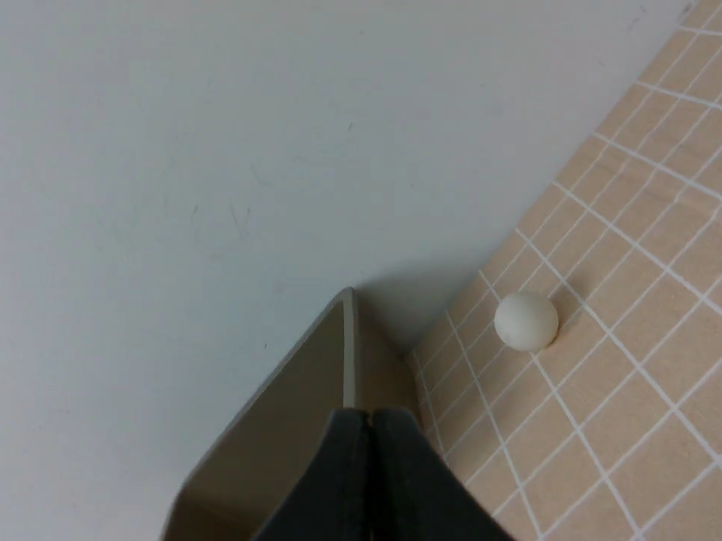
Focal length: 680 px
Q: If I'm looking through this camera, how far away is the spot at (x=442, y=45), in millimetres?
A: Approximately 531 mm.
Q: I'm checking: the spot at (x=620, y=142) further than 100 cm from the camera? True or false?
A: false
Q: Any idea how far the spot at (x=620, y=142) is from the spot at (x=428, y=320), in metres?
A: It's about 0.221 m.
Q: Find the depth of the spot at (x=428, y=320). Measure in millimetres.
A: Its depth is about 624 mm.
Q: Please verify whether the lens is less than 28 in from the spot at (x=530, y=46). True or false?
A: true
